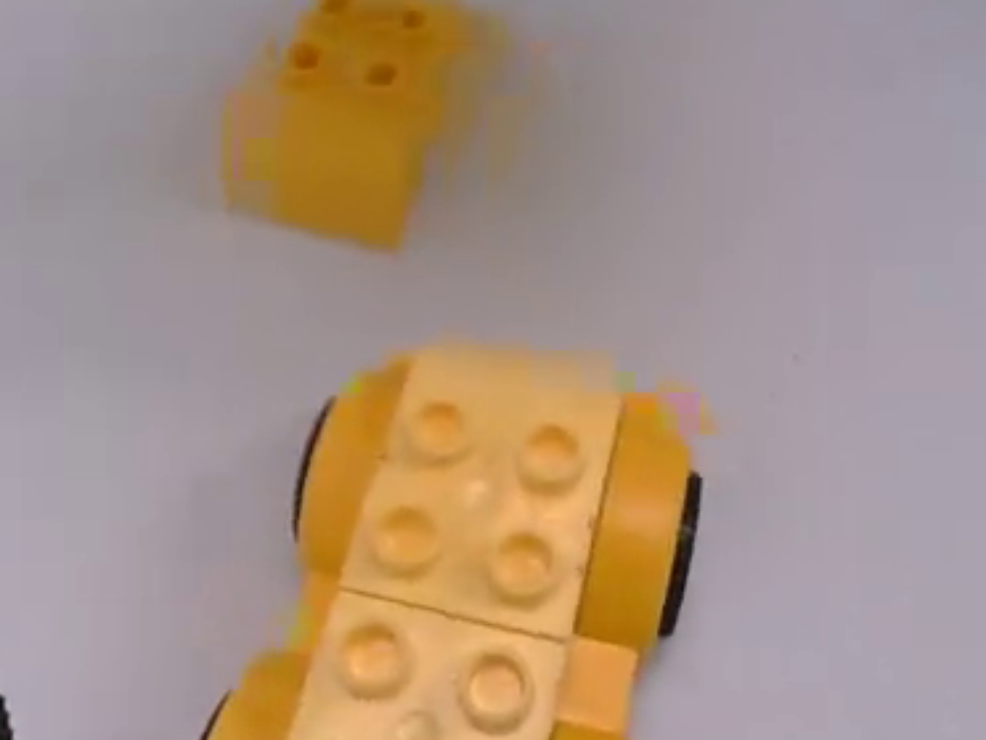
**Question:** the loose block @ (343, 115) less than 0.27 meters from the end effector fingertips
Yes or no?
**Answer:** yes

**Question:** What is the projected distance from the fingertips to the wheeled car @ (433, 627) along the approach direction? No need to be exact.
**Answer:** roughly 0.04 meters

**Question:** What side-to-side motion aligns the claw with the wheeled car @ (433, 627)? No need to be exact.
**Answer:** left 0.01 meters

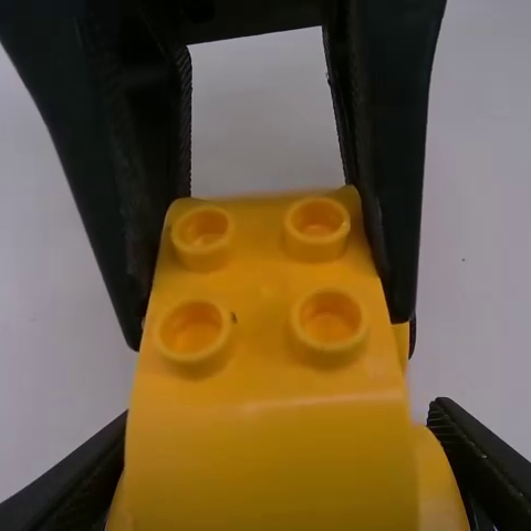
**Question:** the studs @ (326, 319) less than 0.11 meters from the end effector fingertips
Yes or no?
**Answer:** yes

